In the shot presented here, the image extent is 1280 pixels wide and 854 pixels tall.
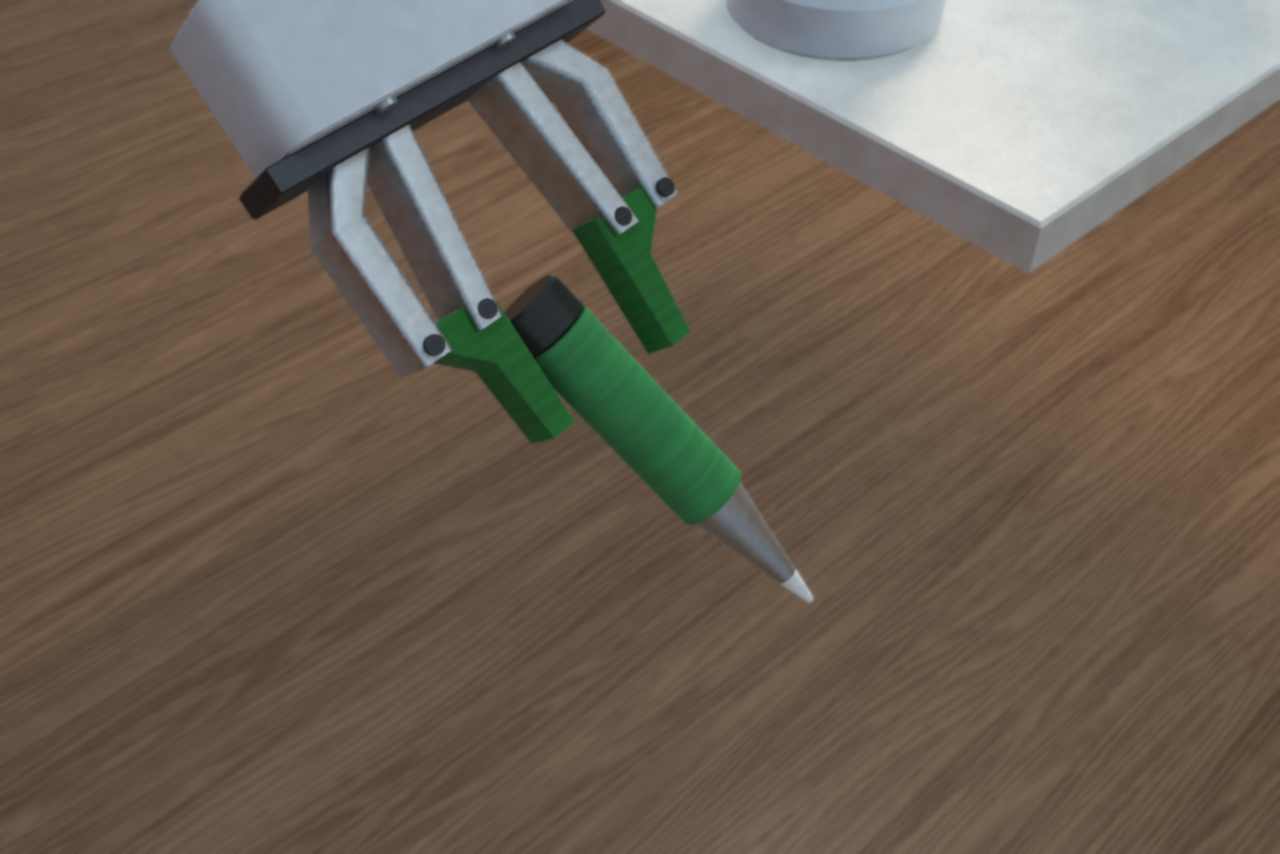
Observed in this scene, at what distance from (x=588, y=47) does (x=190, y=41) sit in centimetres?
211.3

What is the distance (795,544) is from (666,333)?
1.195m

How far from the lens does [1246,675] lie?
1354mm

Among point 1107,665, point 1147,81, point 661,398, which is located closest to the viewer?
point 661,398

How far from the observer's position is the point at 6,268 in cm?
183.3

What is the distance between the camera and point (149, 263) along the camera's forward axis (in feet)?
6.044

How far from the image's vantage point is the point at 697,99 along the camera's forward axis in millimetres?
2165

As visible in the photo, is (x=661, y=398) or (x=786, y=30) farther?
(x=786, y=30)

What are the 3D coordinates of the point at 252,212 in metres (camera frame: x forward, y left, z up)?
(0.271, 0.081, 0.045)

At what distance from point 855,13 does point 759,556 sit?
449 millimetres

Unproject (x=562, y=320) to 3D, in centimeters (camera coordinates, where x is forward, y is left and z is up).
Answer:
(28.7, 1.7, 2.4)

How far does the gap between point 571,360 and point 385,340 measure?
0.135 feet

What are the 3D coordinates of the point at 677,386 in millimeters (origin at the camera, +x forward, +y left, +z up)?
(1665, -48, 52)

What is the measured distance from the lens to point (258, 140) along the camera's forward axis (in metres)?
0.264

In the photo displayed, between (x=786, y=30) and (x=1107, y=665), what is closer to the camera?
(x=786, y=30)

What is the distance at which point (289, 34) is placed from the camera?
255mm

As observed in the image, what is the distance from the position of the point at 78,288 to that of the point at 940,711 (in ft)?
4.199

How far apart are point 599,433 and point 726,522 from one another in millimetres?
37

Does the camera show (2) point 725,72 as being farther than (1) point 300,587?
No

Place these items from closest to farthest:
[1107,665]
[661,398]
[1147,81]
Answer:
[661,398]
[1147,81]
[1107,665]

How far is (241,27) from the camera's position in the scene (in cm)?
25.0

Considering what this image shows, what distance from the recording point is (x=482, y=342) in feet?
0.917

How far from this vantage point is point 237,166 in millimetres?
2018
